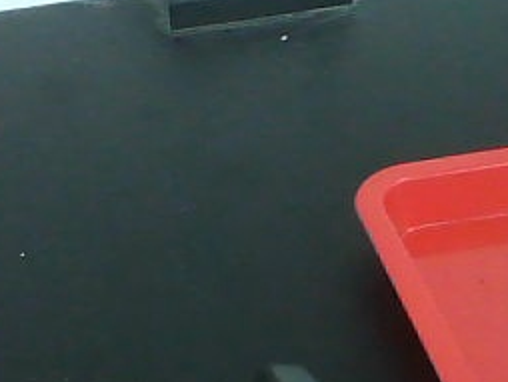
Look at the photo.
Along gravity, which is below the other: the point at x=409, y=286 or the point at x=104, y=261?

point at x=104, y=261

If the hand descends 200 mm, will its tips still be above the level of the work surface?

Yes

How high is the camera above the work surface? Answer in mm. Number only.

356

